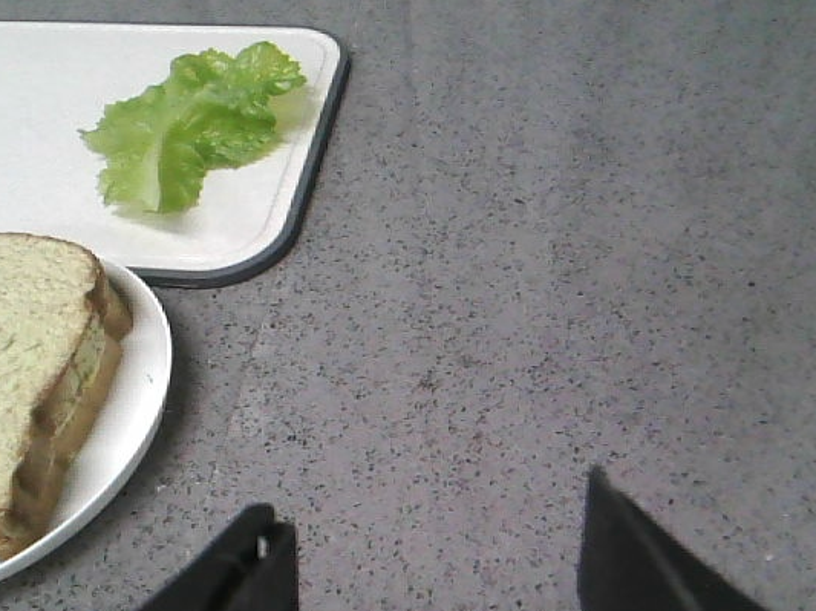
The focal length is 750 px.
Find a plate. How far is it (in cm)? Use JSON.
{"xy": [126, 424], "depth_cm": 32.1}
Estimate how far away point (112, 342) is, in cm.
34.2
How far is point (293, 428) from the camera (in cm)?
32.7
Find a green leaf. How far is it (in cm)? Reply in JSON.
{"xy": [204, 120], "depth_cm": 43.7}
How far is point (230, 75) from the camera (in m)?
0.45
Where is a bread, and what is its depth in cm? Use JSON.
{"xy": [31, 317], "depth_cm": 31.9}
